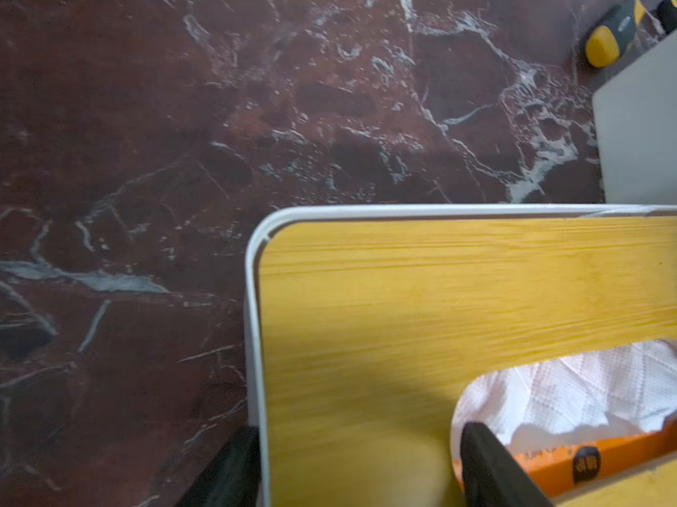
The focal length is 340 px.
The orange pack at (x=614, y=455) right of the gripper? (Y/N)
=> Y
Along the approach axis only, how far from the fingertips to the yellow wooden lid at (x=453, y=279)? Use a full sentence.
=> Counting only the direction the gripper points, the yellow wooden lid at (x=453, y=279) is ahead of the jaw tips by 2.6 cm.
You're looking through the wrist camera. How would you move to aim straight at the yellow wooden lid at (x=453, y=279)? Use a full sentence.
=> Lining up the fingers on the yellow wooden lid at (x=453, y=279) means moving them 2.9 cm to the right and 3.2 cm up.
